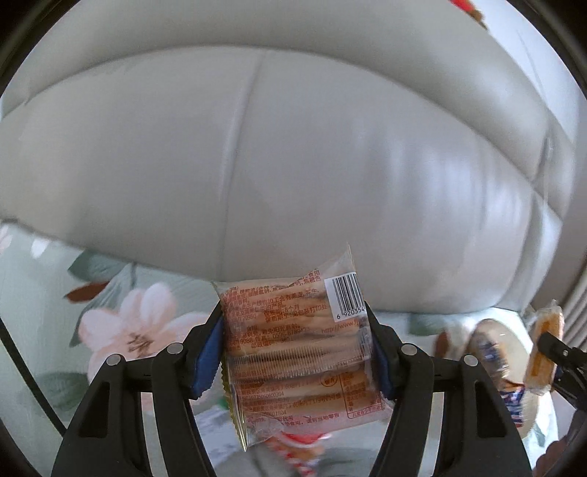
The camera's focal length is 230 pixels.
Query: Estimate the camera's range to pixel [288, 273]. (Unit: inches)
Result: about 12.1 in
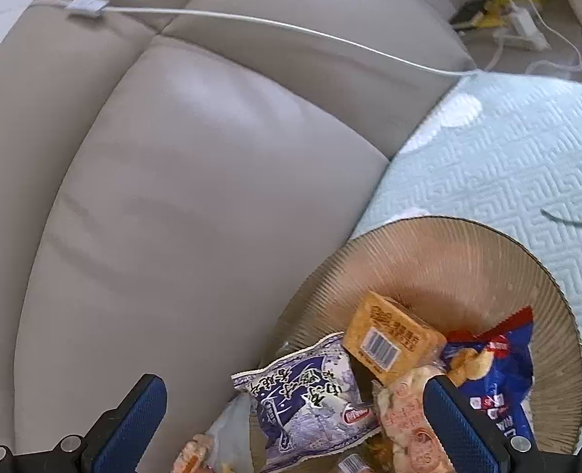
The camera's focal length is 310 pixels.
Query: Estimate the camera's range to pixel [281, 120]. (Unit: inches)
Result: about 13.2 in
